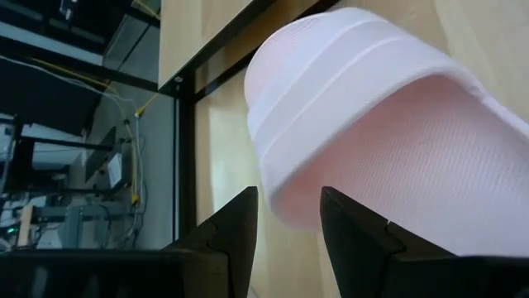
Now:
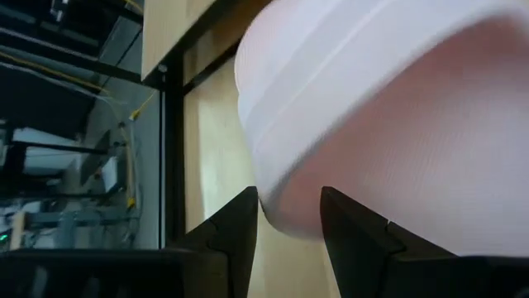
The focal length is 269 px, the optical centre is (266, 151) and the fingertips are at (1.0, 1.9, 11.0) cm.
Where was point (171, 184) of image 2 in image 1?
[184, 182]
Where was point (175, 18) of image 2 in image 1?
[191, 37]
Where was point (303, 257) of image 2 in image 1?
[303, 247]
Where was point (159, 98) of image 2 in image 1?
[173, 104]
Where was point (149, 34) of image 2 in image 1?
[165, 48]
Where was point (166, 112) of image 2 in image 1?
[180, 118]
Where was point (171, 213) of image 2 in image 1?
[185, 207]
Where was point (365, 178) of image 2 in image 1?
[361, 178]
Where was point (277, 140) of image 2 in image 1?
[281, 152]
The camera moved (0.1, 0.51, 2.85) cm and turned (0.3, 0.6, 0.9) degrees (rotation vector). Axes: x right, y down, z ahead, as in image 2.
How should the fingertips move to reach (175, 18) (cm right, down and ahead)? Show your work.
Same point in image 1: (191, 37)
Lens distortion: small
Corrected for the turn = (191, 37) rotated by (-0.3, -0.6, -0.9) degrees = (186, 40)
Disparity in y = 40 - 18 = 22 px
Pixels from centre = 40 - 151 = -111 px
Depth = (focal length · move down - pixels from centre · move ahead) / disparity = (269 · 0.51 - (-111) · 2.85) / 22 = (137.19 - (-316.35)) / 22 = 453.54 / 22 = 20.6 cm
Right of the camera ≈ -7.1 cm
Down from the camera ≈ -10.3 cm
From the fingertips = (right, down, depth) - fingertips = (-7.1, -10.3, 20.6) - (1.0, 1.9, 11.0) = (-8.1, -12.2, 9.6) cm
Between the fingers? no
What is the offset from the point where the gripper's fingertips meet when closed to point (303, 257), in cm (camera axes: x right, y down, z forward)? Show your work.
Same point in image 1: (303, 247)
Lens distortion: small
Corrected for the turn = (303, 247) rotated by (-0.3, -0.6, -0.9) degrees = (302, 248)
Disparity in y = 248 - 257 = -9 px, too small to triangulate
Depth ≈ 15.2 cm
Right of the camera = (x - centre x) · depth / focal length = (303 - 266) · 15.2 / 269 = 2.1 cm
Down from the camera = (y - centre y) · depth / focal length = (257 - 151) · 15.2 / 269 = 6.0 cm
From the fingertips = (right, down, depth) - fingertips = (2.1, 6.0, 15.2) - (1.0, 1.9, 11.0) = (1.1, 4.1, 4.2) cm
Between the fingers? no
